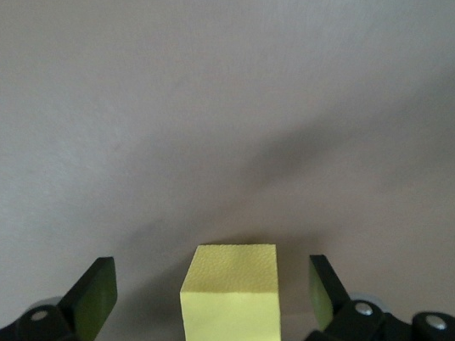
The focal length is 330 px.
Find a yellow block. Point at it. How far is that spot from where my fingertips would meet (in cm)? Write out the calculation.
Where the fingertips would meet: pixel (213, 261), depth ~ 16.4 cm
Yellow block: pixel (229, 299), depth ~ 18.1 cm
Ahead = object depth - fingertip depth = 18.1 - 16.4 = 1.7 cm
Right of the fingertips ~ 0.8 cm
Down from the fingertips ~ 2.8 cm
Distance = sqrt(ahead**2 + right**2 + down**2) = sqrt(1.7**2 + 0.8**2 + 2.8**2) = 3.4 cm
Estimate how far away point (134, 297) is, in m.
0.264
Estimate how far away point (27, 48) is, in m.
0.234
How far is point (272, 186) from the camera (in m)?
0.236
